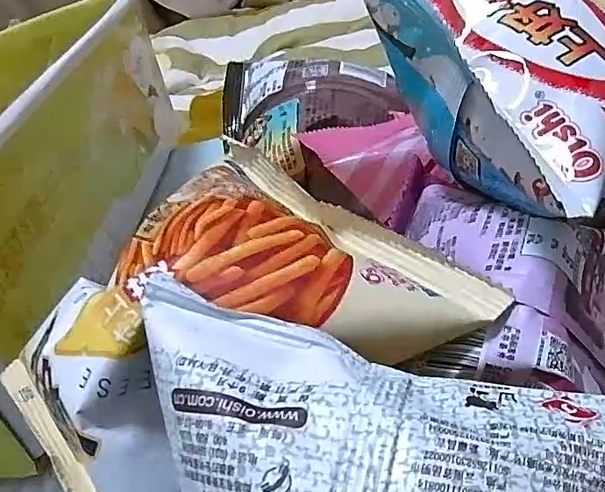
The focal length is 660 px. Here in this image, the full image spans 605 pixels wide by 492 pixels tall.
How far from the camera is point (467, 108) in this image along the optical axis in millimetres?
166

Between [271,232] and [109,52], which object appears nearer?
[271,232]

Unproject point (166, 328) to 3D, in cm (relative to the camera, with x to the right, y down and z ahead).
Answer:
(-2.5, 1.4, 11.7)

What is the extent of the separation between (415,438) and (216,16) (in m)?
1.359

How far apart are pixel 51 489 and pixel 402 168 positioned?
0.629ft

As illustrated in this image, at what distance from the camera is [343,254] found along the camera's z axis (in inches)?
6.34

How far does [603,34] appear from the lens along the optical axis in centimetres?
16.3

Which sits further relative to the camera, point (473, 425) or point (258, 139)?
point (258, 139)

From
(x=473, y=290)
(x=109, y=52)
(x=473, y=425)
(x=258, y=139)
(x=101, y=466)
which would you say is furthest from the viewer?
(x=109, y=52)

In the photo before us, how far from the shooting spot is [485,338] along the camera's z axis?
15.1cm

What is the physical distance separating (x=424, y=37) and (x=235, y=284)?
88mm

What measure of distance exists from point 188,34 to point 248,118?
40.00 inches

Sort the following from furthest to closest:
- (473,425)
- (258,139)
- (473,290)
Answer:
(258,139)
(473,290)
(473,425)

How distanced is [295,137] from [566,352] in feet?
0.561

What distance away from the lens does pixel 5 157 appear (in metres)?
0.247

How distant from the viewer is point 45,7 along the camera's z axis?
1.502 meters

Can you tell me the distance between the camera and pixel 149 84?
1.390 feet

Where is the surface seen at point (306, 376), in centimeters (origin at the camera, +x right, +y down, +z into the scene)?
(0.1, 2.2, 11.0)

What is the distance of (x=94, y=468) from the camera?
0.443ft

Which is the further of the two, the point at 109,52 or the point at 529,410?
the point at 109,52

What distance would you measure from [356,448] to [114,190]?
285mm

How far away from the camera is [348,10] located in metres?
1.157

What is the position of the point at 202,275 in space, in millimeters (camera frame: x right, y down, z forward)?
(-23, 6, 150)
